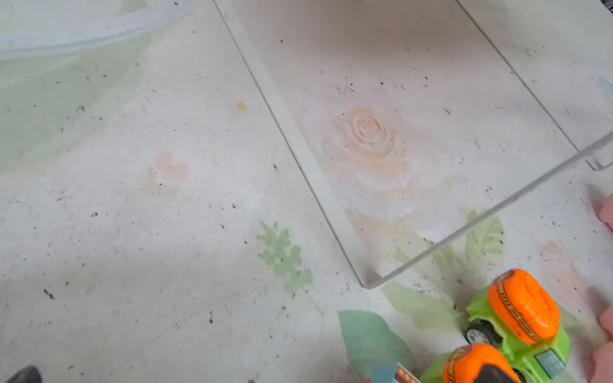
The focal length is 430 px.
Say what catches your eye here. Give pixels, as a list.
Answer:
- clear shallow dish [127, 22]

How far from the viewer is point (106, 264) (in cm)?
16.7

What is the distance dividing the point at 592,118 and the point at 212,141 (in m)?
0.403

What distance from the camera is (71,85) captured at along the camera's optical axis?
0.635 ft

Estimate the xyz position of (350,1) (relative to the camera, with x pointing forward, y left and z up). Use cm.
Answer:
(35.0, -3.5, 14.8)

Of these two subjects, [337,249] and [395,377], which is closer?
[395,377]

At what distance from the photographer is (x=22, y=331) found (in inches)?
5.64

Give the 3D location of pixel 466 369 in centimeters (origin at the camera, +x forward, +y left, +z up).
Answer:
(18.5, -6.1, -6.4)

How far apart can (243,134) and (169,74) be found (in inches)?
2.00

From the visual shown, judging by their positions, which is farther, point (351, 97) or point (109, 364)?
point (351, 97)

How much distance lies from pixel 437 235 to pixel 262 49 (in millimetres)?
150

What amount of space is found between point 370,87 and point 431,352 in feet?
0.539

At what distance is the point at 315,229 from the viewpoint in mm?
224

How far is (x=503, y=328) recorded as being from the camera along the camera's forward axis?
8.91 inches

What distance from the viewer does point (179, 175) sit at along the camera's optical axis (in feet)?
0.657

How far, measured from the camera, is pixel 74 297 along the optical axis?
0.156 metres

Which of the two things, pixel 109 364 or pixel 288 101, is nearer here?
pixel 109 364

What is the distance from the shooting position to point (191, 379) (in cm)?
16.4
